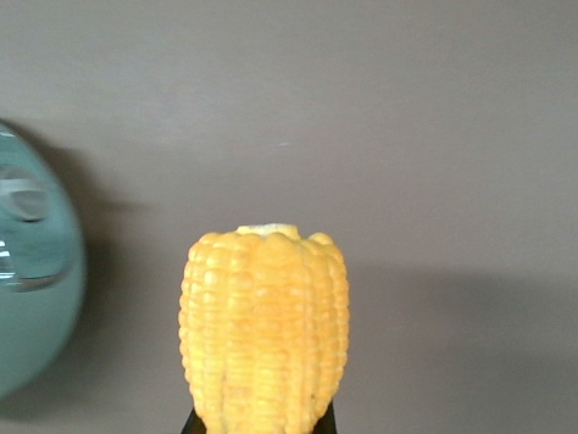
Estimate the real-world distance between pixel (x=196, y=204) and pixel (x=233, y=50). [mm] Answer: 124 mm
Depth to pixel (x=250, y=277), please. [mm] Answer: 124 mm
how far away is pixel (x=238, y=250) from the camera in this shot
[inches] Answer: 5.0 in
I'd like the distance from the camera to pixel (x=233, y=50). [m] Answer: 0.377 m
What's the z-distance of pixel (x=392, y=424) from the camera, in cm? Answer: 38.4 cm
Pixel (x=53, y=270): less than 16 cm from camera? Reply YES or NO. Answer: NO
